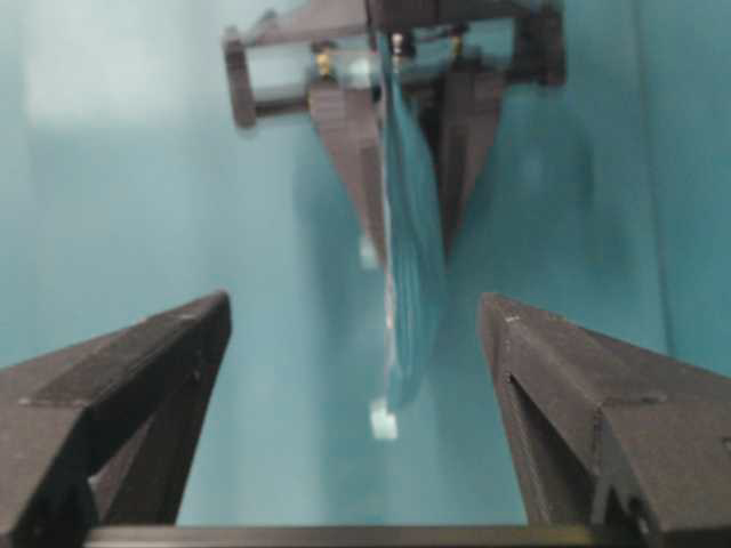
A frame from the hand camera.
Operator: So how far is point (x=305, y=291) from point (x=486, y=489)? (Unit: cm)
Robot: 13.6
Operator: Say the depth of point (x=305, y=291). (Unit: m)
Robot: 0.386
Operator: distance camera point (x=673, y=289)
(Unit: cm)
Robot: 37.7
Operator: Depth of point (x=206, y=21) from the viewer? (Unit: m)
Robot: 0.394
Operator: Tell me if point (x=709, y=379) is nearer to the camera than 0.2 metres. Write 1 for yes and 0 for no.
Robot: 1
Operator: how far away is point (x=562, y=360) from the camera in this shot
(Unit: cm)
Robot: 10.6
